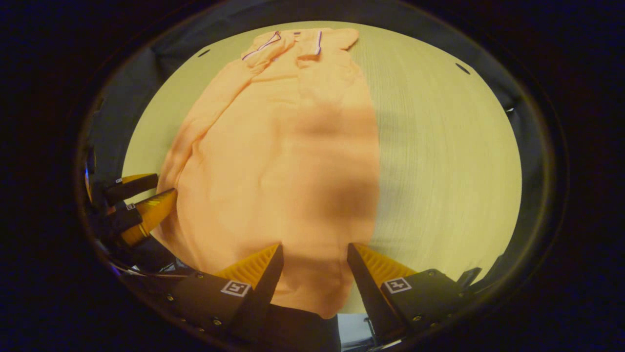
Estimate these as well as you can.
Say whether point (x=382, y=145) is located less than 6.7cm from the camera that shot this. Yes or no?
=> no
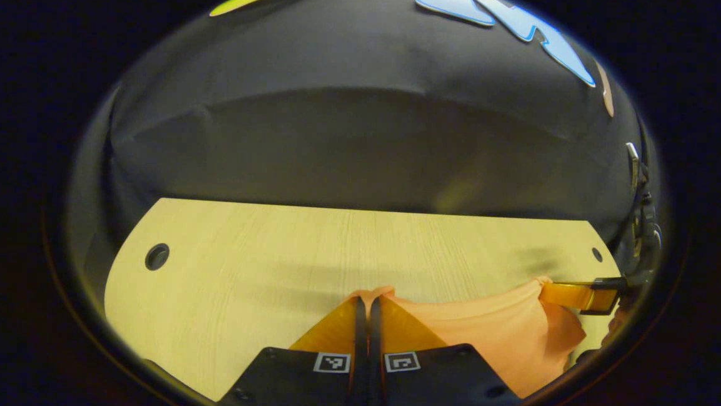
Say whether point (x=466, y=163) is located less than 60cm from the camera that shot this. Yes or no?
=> yes
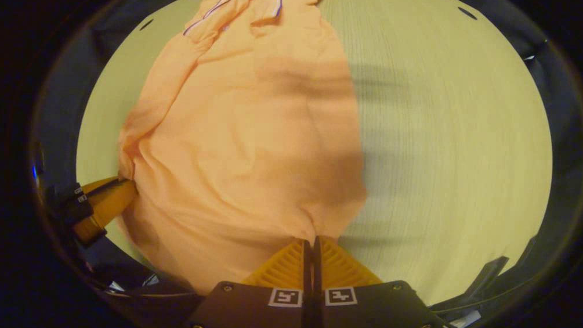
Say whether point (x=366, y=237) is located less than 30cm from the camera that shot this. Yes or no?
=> yes
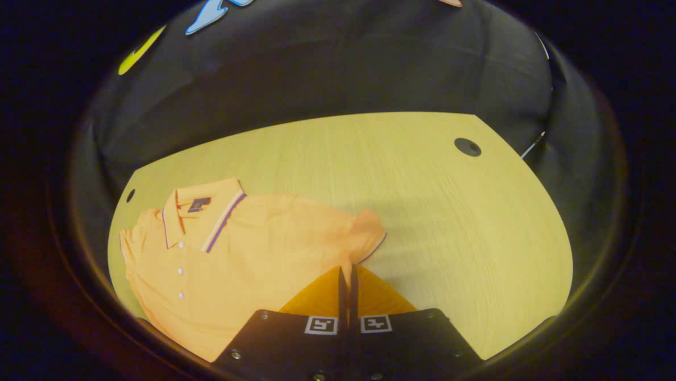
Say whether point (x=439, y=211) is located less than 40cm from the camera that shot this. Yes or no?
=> yes
